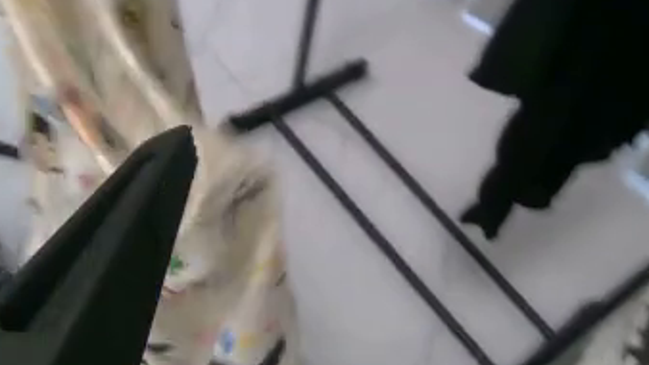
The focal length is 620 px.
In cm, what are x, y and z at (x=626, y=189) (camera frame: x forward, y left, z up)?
(131.7, -67.0, -1.5)

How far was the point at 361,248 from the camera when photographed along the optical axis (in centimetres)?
116.5

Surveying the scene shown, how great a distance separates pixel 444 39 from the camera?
4.827ft

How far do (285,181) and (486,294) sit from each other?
1.447ft

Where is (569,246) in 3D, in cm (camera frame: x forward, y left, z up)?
(122.8, -49.9, -13.1)

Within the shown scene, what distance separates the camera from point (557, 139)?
647 mm

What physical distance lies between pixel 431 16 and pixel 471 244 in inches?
24.46

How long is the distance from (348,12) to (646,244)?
84.9 centimetres

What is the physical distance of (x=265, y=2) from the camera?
4.745 ft

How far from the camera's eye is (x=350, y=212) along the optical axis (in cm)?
120.0

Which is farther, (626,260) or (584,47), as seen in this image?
(626,260)

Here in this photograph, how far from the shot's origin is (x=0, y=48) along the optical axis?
1.254 m

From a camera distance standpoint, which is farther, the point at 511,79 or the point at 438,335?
the point at 438,335

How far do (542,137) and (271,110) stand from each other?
2.311ft

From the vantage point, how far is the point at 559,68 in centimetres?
58.6

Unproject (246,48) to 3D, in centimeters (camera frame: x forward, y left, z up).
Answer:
(137.0, 16.8, 29.4)

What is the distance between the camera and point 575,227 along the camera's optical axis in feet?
4.111

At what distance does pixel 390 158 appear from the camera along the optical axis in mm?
1277

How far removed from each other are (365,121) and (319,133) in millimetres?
106

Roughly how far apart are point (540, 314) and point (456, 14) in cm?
77.1
